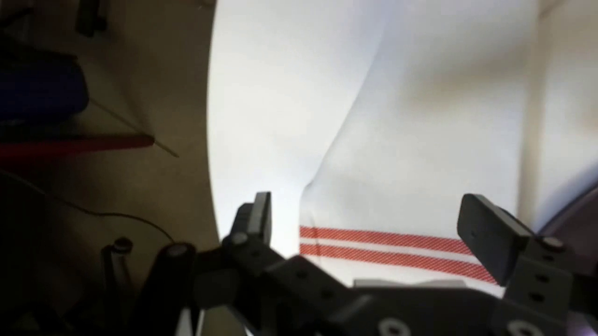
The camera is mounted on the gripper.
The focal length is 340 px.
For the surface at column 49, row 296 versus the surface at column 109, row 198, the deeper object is the surface at column 49, row 296.
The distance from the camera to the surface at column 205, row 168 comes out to 1.2 metres.
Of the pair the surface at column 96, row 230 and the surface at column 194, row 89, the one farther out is the surface at column 96, row 230.
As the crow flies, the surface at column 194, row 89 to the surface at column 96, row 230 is 0.8 metres.
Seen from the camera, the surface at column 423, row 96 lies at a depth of 0.2 metres.
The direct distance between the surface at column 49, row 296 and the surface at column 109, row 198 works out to 0.7 metres.
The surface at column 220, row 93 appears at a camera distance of 0.3 metres.
